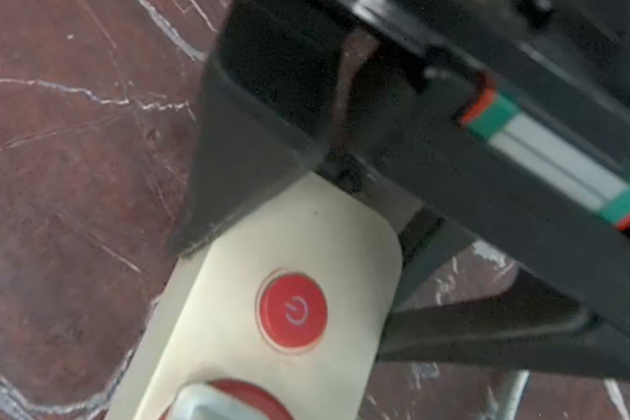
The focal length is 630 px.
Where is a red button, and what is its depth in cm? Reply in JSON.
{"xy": [291, 305], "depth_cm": 14.1}
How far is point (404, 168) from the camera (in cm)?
9.1
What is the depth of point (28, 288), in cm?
15.7
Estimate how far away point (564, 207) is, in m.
0.09
